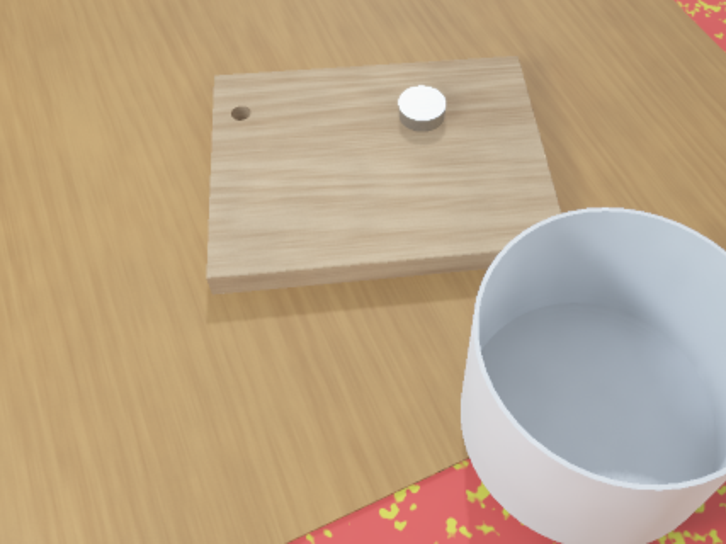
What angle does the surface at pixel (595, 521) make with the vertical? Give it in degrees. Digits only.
0

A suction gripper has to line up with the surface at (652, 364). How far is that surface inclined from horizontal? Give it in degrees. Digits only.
0

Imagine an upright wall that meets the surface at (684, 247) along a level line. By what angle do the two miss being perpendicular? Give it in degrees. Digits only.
90

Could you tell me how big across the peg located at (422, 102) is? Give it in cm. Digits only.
2.2

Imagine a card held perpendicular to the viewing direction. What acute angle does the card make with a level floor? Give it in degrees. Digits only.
32

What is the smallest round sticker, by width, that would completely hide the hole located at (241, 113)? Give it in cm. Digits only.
0.9

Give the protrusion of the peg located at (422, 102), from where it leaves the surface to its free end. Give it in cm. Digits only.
0.8

